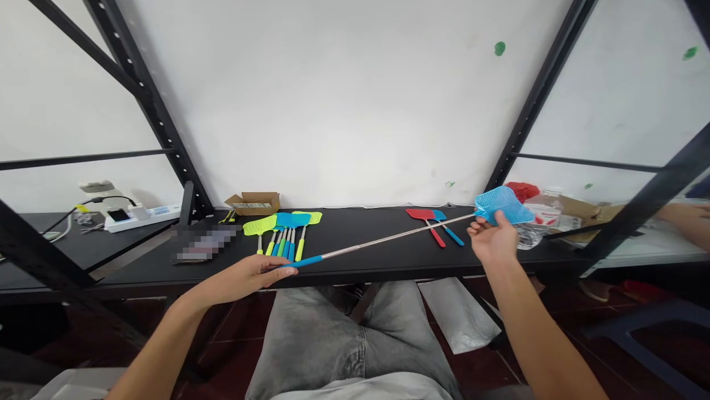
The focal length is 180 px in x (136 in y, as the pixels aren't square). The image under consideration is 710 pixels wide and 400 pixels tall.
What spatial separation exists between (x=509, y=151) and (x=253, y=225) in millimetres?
983

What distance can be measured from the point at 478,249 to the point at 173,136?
2.991 ft

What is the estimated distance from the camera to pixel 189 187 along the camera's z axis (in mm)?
631

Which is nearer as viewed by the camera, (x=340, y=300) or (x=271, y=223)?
(x=271, y=223)

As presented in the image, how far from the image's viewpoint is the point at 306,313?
0.448 m

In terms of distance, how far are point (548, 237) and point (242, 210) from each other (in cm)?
102.4

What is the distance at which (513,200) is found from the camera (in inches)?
14.57

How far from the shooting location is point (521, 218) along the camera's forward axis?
370 millimetres

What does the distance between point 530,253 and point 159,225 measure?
1.170 metres

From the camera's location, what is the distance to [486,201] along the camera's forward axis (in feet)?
1.197

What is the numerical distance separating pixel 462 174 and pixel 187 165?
1.019m

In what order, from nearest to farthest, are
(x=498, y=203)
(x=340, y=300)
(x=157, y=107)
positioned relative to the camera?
(x=498, y=203) < (x=157, y=107) < (x=340, y=300)

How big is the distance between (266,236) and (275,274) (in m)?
0.271

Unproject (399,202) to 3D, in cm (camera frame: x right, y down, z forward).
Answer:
(19.4, 1.1, 77.6)

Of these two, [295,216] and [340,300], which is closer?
[295,216]

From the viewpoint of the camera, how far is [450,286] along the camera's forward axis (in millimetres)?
1034

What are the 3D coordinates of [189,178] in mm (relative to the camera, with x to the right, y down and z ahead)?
(-568, -100, 630)

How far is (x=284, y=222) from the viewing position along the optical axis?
0.591 meters

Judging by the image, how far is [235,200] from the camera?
705 millimetres

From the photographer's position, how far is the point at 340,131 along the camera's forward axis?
633 millimetres

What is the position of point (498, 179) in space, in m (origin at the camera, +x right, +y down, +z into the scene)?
(0.594, -0.110, 0.736)

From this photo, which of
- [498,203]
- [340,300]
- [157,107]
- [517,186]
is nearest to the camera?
[498,203]

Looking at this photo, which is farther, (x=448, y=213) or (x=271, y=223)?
(x=448, y=213)
